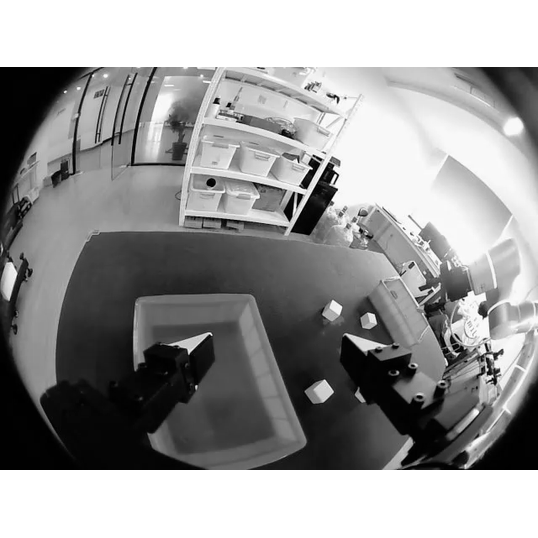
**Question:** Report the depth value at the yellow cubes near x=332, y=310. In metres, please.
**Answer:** It's about 0.360 m away.

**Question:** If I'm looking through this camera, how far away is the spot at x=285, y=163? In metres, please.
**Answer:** Somewhere near 1.314 m.

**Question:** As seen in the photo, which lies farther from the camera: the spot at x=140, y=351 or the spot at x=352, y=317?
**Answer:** The spot at x=352, y=317 is further.

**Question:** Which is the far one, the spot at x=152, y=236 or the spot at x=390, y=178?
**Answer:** The spot at x=390, y=178, by depth.

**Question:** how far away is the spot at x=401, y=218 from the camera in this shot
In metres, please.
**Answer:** 2.550 m, roughly.

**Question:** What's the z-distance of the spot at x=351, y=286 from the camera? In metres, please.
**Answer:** I'd say 0.498 m.

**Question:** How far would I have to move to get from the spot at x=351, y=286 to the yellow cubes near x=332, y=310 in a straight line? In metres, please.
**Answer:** Estimated: 0.179 m.

